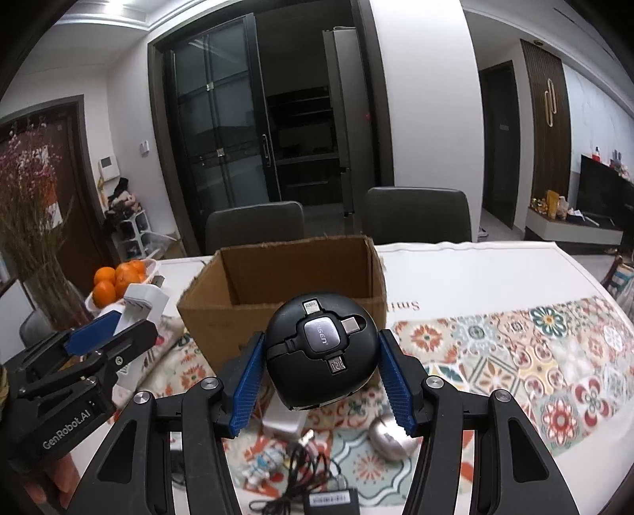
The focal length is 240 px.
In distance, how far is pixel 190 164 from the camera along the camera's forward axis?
144.7 cm

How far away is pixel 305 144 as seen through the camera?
118.66 inches

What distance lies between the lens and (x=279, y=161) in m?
3.012

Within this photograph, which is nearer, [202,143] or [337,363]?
[337,363]

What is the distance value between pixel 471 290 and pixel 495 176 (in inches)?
124.21

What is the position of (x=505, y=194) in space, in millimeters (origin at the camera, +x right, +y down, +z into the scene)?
(2301, -978, 2299)

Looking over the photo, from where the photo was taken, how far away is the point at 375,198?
766 mm

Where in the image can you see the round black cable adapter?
(319, 355)

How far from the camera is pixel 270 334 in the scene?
0.334ft

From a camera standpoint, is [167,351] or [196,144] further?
[196,144]

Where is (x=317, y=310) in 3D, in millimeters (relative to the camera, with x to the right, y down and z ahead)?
(-1, 17, 107)

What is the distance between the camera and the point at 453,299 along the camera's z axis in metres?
0.410

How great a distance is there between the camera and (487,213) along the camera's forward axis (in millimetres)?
2719

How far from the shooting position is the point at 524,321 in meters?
0.320

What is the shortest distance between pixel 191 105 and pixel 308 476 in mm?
1915

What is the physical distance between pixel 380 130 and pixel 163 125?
1463 millimetres

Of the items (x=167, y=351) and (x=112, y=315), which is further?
(x=167, y=351)

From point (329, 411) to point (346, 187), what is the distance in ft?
5.018
